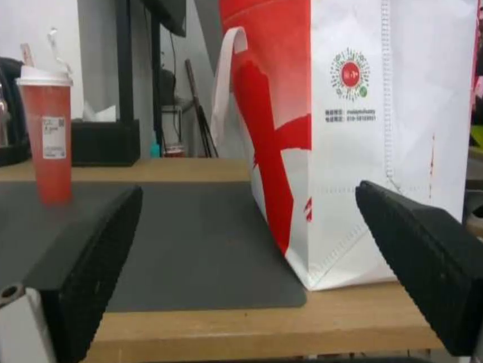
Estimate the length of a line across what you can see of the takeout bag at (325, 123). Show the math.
True size ≈ 30.3 cm
Edges: (211, 120), (469, 128)
Size in pixels = √((469 - 211)² + (128 - 120)²) = 258 px
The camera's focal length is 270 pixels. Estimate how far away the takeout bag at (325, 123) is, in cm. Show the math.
Distance = focal length × true size / size in pixels = 270 × 30.3 / 258 = 31.7 cm
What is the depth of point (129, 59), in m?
0.935
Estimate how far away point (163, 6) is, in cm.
102.7
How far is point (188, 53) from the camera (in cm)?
286.4
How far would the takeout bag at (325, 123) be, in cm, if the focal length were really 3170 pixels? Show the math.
Distance = focal length × true size / size in pixels = 3170 × 30.3 / 258 = 372.3 cm
